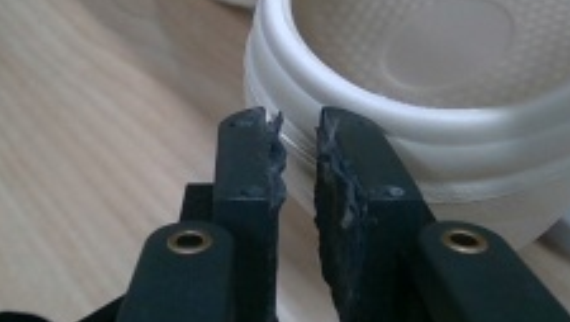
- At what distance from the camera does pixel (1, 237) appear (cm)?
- 16.3 centimeters
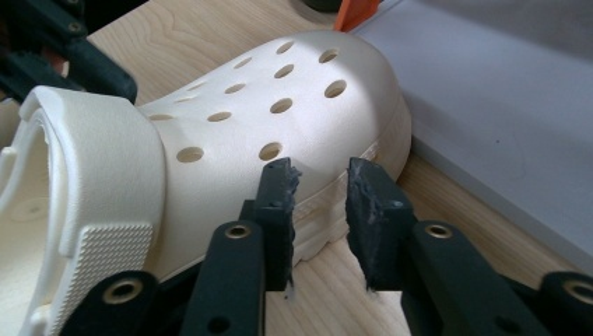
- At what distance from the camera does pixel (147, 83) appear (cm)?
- 26.4 centimeters
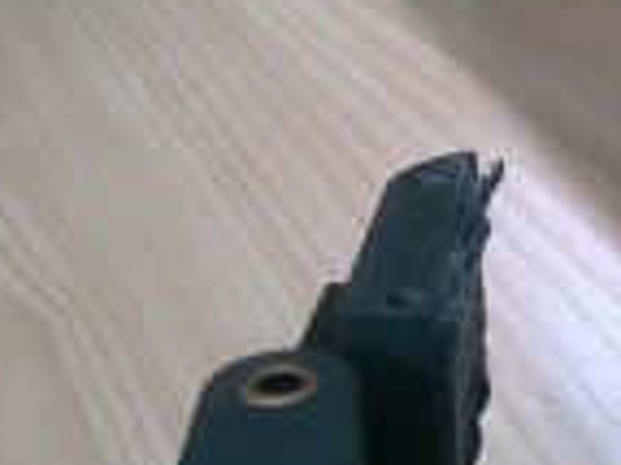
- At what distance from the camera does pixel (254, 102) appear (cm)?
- 23.3 centimeters
